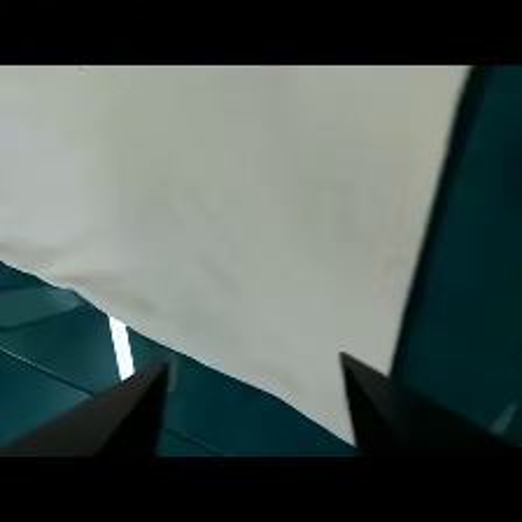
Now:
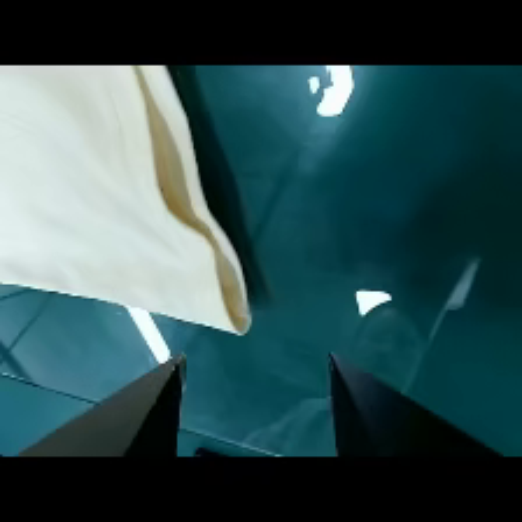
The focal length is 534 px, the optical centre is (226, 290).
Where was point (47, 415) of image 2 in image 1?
hidden
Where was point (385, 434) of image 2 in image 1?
on the gripper
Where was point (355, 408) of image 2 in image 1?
on the gripper
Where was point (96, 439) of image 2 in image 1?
on the gripper
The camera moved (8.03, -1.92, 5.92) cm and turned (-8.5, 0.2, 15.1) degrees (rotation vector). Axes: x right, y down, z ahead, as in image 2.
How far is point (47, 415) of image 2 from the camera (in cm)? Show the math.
In image 1: hidden, so can't triangulate
Depth ≈ 48.1 cm
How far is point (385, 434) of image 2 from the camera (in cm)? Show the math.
In image 1: it moves with the camera, so can't triangulate
Depth ≈ 12.9 cm
